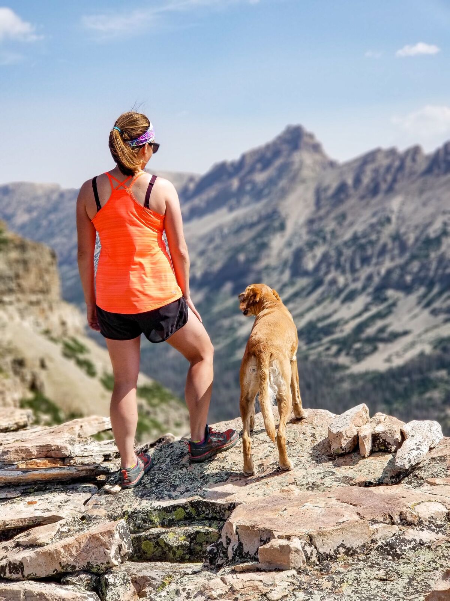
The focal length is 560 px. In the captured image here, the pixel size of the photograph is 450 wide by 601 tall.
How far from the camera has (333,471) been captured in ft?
26.0

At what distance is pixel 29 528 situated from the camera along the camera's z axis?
7.73 meters

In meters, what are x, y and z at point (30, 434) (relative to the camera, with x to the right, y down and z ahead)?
(-3.88, 2.67, 11.07)

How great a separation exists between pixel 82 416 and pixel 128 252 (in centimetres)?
6332

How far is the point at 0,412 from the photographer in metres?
14.1

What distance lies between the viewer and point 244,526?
659 centimetres

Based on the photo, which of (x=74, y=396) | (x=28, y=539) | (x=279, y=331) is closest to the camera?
(x=28, y=539)

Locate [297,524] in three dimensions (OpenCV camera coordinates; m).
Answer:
(0.84, 2.60, 6.47)

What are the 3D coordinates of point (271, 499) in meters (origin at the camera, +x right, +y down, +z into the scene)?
(0.61, 2.62, 7.35)

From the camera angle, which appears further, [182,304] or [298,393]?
[298,393]

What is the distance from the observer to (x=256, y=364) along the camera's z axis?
805 cm

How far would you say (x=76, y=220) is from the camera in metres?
8.30

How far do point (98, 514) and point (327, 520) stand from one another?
126 inches

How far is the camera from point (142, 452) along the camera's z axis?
9.30 meters

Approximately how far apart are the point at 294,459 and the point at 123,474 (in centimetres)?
260

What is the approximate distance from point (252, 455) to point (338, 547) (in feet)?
8.57

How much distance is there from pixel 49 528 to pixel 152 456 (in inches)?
95.3

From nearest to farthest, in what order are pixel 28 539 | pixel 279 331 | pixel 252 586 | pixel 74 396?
pixel 252 586
pixel 28 539
pixel 279 331
pixel 74 396

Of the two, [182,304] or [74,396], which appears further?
[74,396]

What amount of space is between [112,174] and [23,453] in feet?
15.8

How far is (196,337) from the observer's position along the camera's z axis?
8.07 metres

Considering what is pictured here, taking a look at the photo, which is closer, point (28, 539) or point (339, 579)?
point (339, 579)

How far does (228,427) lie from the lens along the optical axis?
401 inches
